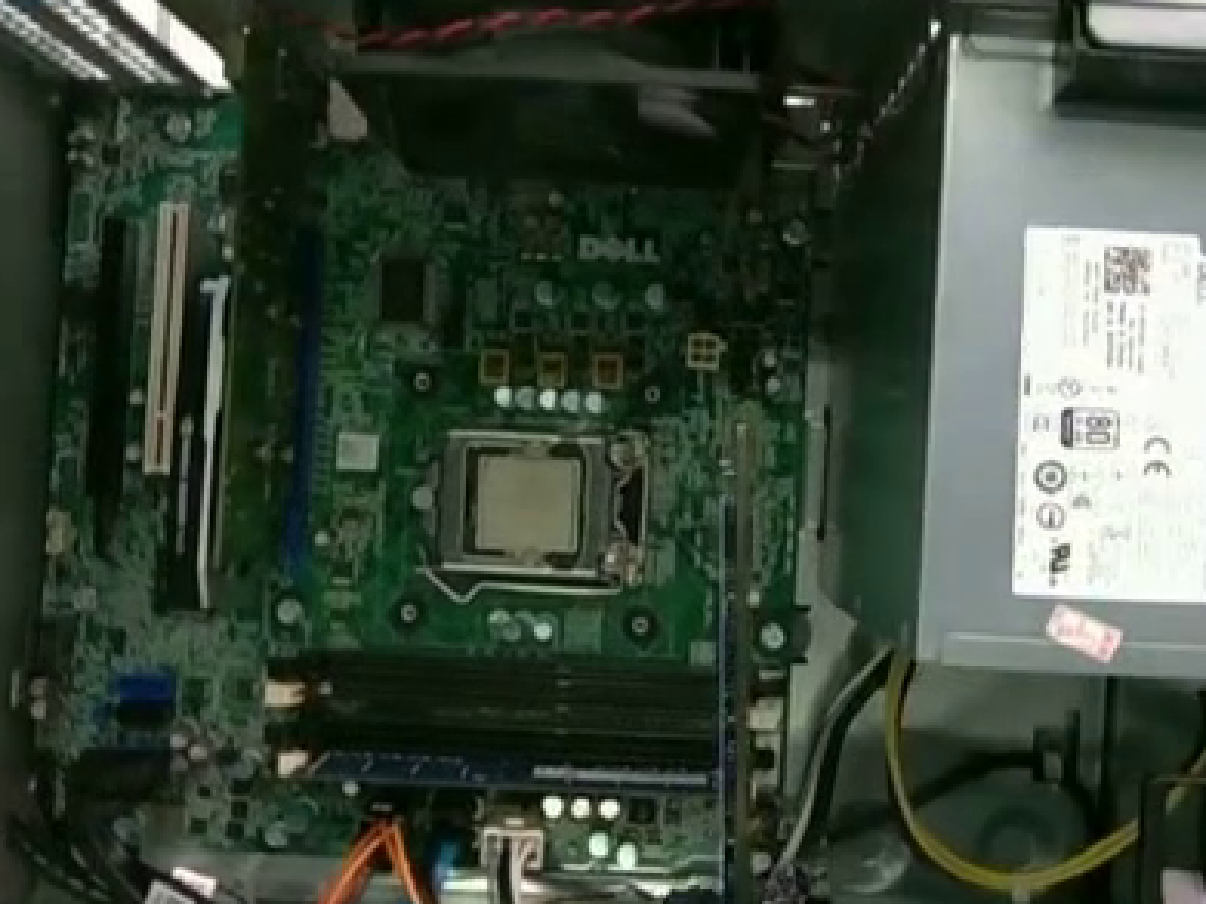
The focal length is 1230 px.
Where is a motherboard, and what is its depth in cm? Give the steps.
Location: (405, 442)
Edge pixels: (53, 455), (800, 515)
Size in the image = sqrt((800 - 53)^2 + (515 - 455)^2) = 749 px
True size: about 24.3 cm
Depth = focal length * true size / size in the image = 1230 * 24.3 / 749 = 39.9 cm
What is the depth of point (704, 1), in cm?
25.4
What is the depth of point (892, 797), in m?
0.36
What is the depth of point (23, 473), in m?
0.39
